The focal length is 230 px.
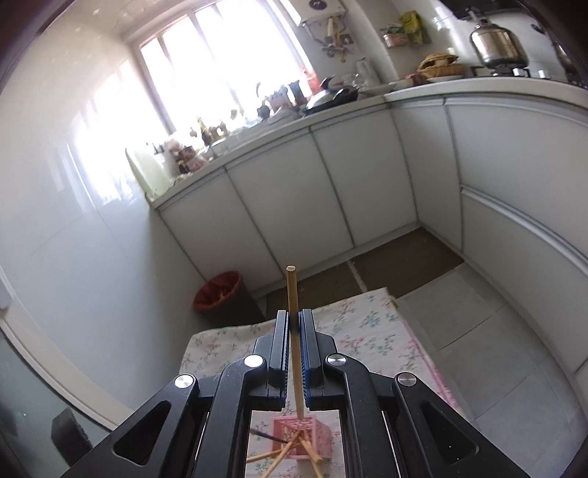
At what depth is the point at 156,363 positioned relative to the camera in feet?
1.940

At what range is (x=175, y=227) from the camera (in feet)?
3.222

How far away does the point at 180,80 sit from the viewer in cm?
109.7

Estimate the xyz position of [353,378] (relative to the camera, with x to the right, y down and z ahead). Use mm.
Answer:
(20, 41, 67)

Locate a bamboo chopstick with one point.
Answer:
[294,331]

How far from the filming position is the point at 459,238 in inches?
31.15

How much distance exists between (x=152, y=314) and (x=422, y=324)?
1.006 m

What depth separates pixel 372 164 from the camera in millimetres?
944

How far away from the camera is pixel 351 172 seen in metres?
0.957

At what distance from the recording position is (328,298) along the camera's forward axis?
1.076 m

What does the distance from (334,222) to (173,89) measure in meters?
1.505

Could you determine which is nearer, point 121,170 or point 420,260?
point 121,170

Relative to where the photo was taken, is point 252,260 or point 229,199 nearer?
point 229,199

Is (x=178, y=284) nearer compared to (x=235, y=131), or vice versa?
(x=178, y=284)

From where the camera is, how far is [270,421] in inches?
15.18

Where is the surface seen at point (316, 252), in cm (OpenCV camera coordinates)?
(10.9, -3.3, 114.9)

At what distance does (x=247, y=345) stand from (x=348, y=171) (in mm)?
822

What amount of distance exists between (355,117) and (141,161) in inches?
40.93
